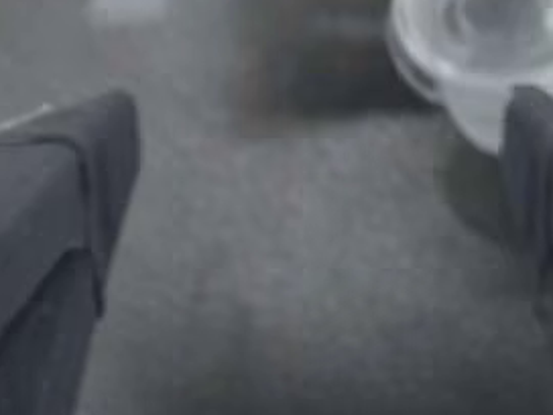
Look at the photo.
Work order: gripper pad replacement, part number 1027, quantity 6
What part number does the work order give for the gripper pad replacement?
1027
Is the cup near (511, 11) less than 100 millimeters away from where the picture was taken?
No.
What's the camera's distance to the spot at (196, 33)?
300 millimeters.
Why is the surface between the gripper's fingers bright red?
The surface isn't bright red; it is grey.
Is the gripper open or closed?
Open
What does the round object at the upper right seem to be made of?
Clear or whitish plastic, or glass
